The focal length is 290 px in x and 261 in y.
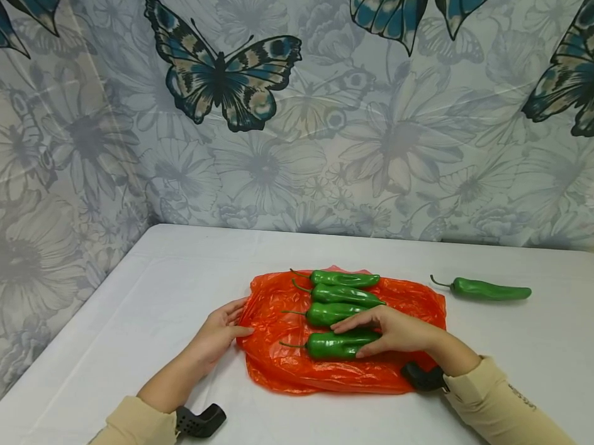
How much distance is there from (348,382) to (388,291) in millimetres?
194

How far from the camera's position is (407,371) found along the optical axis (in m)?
0.407

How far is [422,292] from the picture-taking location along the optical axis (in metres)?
0.504

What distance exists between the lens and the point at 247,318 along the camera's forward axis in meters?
0.479

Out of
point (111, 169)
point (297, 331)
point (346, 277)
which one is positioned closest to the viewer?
point (297, 331)

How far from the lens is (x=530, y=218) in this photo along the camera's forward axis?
23.87 inches

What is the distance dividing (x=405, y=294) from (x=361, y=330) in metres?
0.125

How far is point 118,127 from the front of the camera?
22.75 inches

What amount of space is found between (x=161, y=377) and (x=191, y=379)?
0.036 metres

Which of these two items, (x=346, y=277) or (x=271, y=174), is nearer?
(x=346, y=277)

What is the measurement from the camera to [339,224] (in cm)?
69.5

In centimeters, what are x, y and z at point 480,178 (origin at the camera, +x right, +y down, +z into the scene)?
(35.9, -9.5, 57.0)

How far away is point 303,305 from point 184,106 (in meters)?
0.432

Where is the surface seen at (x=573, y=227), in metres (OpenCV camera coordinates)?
(0.597, 0.012, 0.628)

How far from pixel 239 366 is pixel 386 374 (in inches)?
8.28

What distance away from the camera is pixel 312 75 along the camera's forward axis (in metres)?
0.481

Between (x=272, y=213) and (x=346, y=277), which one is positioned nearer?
(x=346, y=277)

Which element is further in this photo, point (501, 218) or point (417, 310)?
point (501, 218)

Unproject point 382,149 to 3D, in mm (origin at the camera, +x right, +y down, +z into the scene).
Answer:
(153, -147, 527)

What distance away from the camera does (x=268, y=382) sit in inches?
16.17

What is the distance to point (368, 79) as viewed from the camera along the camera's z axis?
0.475 m

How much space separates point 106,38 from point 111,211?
337 mm

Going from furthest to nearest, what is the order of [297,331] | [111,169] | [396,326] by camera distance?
[111,169] > [297,331] > [396,326]
